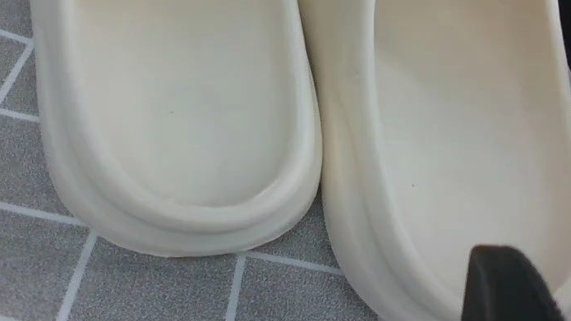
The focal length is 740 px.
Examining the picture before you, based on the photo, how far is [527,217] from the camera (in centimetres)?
25.4

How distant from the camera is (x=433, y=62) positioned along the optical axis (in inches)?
12.10

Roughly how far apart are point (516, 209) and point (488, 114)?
48 mm

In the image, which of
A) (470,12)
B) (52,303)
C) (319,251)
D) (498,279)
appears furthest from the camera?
(470,12)

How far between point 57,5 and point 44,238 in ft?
0.252

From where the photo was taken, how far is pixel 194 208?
0.713 feet

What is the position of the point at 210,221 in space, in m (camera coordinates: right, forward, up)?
(-0.022, 0.216, -0.018)

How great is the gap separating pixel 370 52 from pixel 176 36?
75 mm

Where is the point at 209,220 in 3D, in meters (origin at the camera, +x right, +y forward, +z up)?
(-0.022, 0.216, -0.017)

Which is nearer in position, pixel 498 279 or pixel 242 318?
pixel 498 279

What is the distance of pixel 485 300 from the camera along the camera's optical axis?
101mm

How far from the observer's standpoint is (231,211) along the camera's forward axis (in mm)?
219

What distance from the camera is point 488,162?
27.1 cm

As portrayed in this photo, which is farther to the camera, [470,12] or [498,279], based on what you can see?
[470,12]

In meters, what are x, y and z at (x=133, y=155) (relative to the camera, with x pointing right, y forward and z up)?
(-0.048, 0.236, 0.002)

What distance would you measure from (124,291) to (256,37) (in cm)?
10.7

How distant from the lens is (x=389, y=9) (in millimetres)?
326

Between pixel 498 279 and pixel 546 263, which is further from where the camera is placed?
pixel 546 263

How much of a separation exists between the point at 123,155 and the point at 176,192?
0.021 m

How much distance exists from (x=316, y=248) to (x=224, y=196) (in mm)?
41

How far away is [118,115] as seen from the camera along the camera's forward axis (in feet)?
0.806

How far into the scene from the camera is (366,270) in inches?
9.09

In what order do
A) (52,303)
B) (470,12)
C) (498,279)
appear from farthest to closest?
1. (470,12)
2. (52,303)
3. (498,279)
